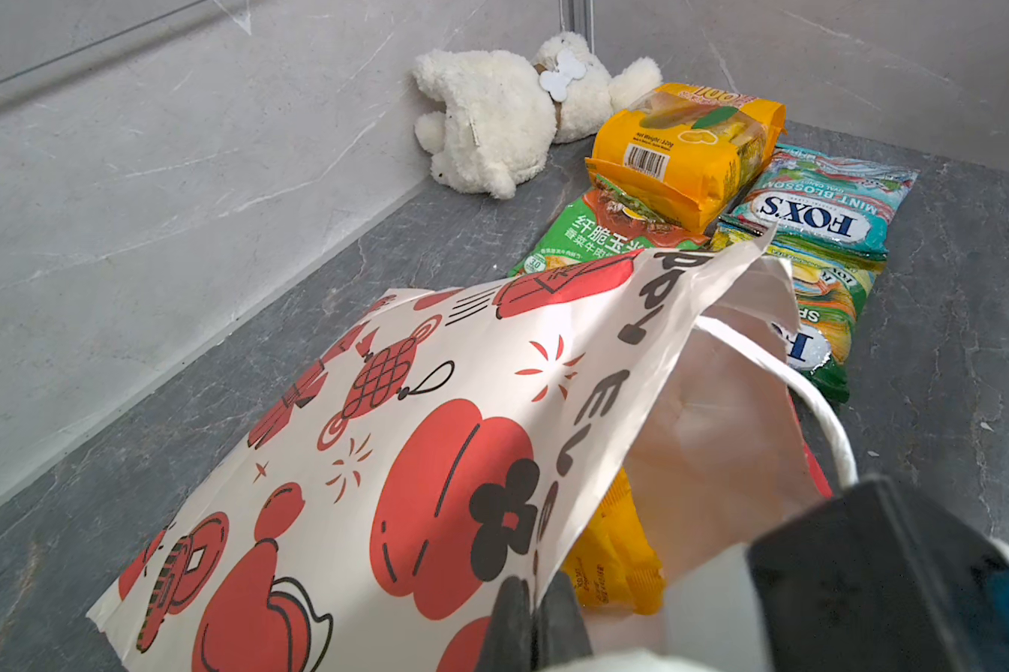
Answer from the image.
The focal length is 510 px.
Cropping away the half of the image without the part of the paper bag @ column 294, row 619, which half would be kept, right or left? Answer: Left.
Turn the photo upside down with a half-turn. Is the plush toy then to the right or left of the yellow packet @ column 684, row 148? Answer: Right.
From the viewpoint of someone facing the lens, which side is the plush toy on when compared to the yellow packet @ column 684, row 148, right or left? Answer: Right.
